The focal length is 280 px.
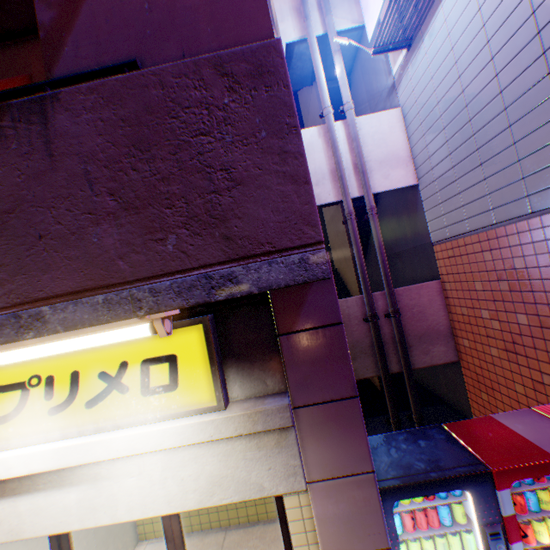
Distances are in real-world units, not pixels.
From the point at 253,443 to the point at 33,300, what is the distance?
177 centimetres

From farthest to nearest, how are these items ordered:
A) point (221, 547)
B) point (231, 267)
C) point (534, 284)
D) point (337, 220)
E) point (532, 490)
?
point (337, 220), point (221, 547), point (534, 284), point (532, 490), point (231, 267)

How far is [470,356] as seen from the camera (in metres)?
6.39

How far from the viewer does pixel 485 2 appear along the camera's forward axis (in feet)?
13.8

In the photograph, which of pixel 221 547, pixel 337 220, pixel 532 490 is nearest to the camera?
pixel 532 490

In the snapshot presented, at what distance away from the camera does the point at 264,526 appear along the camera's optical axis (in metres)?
5.01

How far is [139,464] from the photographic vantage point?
7.24ft

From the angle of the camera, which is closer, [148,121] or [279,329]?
[148,121]

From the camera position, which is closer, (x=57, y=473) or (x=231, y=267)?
(x=231, y=267)

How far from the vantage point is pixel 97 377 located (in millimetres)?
2281

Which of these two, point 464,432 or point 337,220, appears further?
point 337,220

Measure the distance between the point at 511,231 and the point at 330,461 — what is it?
4.78 m

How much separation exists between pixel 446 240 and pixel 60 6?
718 centimetres

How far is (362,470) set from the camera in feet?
7.08

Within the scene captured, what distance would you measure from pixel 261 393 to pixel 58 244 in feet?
5.99

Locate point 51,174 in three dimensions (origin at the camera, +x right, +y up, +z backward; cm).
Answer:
(-114, 52, -140)

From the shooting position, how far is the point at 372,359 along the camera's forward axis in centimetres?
700

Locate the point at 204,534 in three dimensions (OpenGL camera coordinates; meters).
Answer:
(-1.32, -4.81, -5.11)

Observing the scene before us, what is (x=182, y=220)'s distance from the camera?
4.46ft

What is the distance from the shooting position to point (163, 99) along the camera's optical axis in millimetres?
1392

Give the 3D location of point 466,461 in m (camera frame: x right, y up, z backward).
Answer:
(1.95, -1.90, -2.80)

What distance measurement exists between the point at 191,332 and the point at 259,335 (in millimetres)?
571

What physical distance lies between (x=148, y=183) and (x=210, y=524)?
21.2ft
